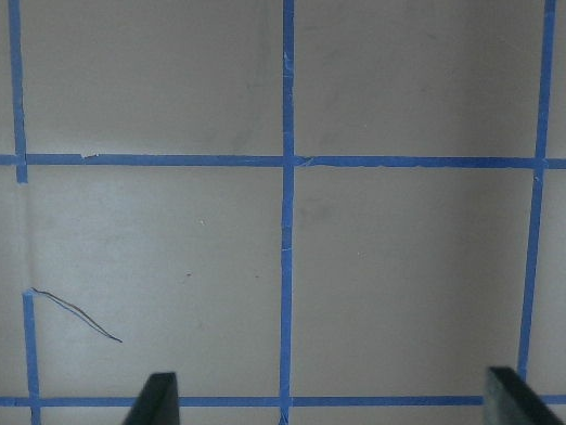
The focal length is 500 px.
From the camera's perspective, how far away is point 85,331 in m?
0.494

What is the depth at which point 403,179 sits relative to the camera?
474mm

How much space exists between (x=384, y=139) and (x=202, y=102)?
172mm

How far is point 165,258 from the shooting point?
1.587 ft

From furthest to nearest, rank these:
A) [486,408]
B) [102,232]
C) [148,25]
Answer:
[102,232] → [148,25] → [486,408]

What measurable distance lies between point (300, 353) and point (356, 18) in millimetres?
322

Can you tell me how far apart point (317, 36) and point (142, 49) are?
15.8 cm

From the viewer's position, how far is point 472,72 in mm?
459

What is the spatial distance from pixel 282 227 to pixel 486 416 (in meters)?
0.343

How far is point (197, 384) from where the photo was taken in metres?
0.505

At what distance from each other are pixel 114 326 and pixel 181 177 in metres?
0.161

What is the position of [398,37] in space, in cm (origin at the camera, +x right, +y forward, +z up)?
(10.5, 45.3, 15.9)

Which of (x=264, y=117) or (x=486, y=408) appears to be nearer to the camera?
(x=486, y=408)

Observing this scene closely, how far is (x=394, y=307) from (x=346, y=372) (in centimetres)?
8.1

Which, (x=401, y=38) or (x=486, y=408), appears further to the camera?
(x=401, y=38)

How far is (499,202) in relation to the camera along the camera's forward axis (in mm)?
479

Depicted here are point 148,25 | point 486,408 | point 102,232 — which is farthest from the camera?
point 102,232

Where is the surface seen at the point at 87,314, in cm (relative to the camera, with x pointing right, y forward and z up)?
(-18.9, 49.2, -9.9)

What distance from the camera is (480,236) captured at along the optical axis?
48.5 cm

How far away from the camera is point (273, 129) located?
0.465 metres

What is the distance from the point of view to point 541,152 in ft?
1.548

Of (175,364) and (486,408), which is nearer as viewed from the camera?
(486,408)

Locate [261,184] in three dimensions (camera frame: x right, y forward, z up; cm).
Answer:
(-2.0, 47.3, 2.6)
